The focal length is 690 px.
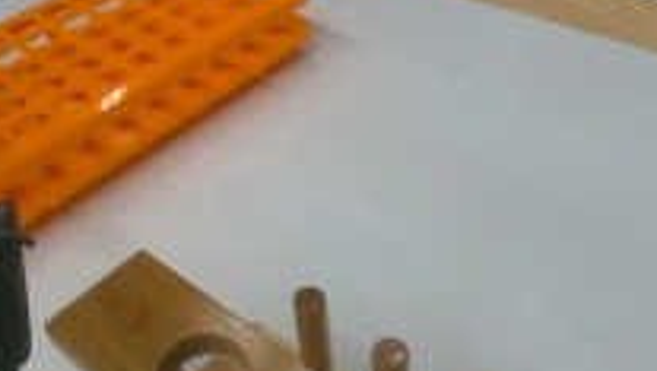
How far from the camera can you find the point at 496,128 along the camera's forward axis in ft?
1.17

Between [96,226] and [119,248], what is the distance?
0.069ft

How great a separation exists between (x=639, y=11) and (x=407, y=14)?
0.507 feet

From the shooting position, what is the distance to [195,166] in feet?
1.17

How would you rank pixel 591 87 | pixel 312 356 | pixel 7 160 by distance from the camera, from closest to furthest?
pixel 312 356 → pixel 7 160 → pixel 591 87

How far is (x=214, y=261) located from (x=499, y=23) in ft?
0.78

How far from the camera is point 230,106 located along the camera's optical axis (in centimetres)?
39.2

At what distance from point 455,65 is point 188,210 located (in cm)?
17.7

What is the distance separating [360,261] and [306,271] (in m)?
0.02

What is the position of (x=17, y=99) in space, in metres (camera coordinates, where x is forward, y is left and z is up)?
(0.334, 0.155, 0.043)

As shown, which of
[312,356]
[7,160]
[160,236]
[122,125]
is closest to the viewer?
[312,356]

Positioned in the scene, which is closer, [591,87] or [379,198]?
[379,198]

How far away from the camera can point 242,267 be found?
0.30 metres

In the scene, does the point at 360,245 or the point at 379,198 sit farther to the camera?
the point at 379,198

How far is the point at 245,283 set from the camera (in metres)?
0.29

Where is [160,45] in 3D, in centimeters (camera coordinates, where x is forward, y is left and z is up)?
(35.5, 8.8, 7.3)

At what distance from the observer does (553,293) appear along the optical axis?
279 mm

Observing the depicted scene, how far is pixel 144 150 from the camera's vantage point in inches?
14.48

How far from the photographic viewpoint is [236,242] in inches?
12.34

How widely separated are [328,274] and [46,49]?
0.20 meters

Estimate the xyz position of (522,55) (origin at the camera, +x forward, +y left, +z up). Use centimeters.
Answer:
(40.3, -11.0, 7.5)

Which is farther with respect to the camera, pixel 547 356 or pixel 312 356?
pixel 547 356

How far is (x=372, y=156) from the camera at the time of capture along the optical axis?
0.35 m
